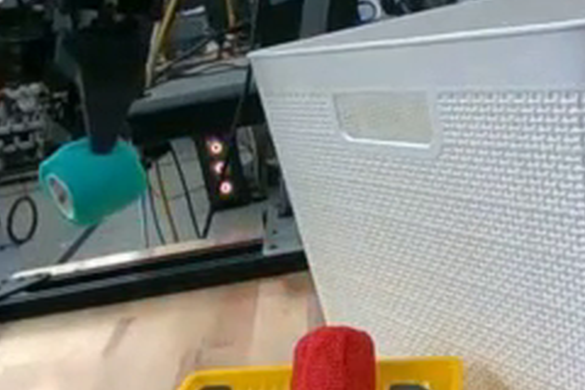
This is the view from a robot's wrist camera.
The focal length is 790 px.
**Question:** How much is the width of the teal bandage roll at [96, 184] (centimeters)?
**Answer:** 6.1 centimeters

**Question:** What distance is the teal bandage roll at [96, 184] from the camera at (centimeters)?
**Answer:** 48.6 centimeters

